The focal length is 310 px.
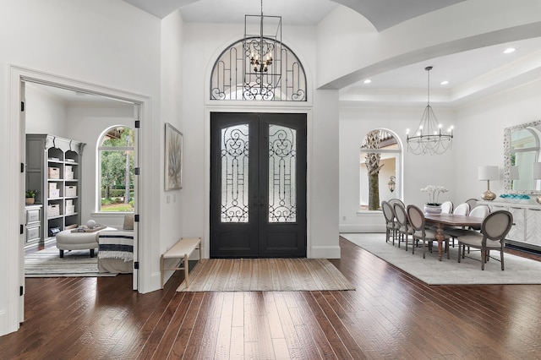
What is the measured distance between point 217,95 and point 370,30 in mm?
2709

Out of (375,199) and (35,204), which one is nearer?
(35,204)

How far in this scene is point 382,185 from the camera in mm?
8812

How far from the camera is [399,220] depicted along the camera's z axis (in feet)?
21.0

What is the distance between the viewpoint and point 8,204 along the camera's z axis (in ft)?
9.07

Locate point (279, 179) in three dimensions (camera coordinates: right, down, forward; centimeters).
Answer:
(16, -1, 553)

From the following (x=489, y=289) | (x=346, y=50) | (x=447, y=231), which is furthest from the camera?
(x=447, y=231)

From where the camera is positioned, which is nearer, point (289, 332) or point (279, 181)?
point (289, 332)

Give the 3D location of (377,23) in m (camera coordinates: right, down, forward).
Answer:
(1.39, -2.04, 4.01)

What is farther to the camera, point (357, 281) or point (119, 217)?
point (119, 217)

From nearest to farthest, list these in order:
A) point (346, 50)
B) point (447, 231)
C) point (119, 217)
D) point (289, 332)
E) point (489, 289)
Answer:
point (289, 332)
point (489, 289)
point (346, 50)
point (447, 231)
point (119, 217)

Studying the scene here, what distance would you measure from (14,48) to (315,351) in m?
3.71

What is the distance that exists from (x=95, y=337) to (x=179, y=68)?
3975mm

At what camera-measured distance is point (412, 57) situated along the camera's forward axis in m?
4.00

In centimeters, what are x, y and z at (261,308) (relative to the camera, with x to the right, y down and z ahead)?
(-10, 139, 331)

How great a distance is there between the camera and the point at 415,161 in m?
8.54

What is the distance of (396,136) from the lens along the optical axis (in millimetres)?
8602

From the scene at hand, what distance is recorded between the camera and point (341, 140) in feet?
27.7

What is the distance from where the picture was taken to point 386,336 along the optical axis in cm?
274

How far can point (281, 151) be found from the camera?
5.52 meters

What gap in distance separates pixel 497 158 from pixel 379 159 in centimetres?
272

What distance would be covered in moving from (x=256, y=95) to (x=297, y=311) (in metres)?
3.82

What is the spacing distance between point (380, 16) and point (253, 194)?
3290mm
